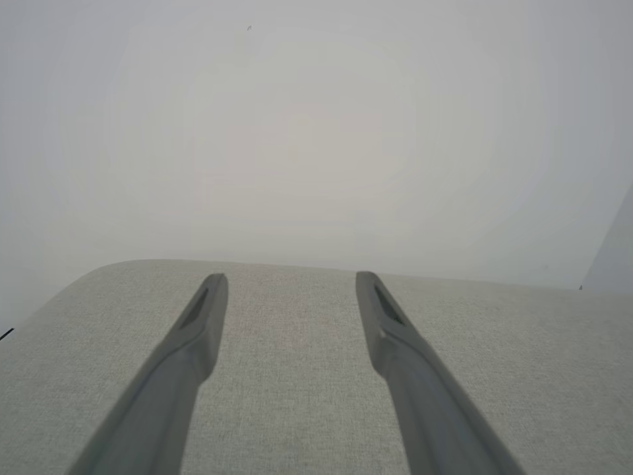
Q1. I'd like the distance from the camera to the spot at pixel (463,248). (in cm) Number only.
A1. 70.0

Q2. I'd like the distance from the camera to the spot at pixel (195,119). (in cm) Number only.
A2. 55.2

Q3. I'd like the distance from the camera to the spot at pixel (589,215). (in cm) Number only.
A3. 67.6

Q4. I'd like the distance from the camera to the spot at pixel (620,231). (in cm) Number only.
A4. 69.2

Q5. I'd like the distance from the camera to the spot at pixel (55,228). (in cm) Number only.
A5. 63.9

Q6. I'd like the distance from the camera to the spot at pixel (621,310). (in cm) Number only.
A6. 40.2

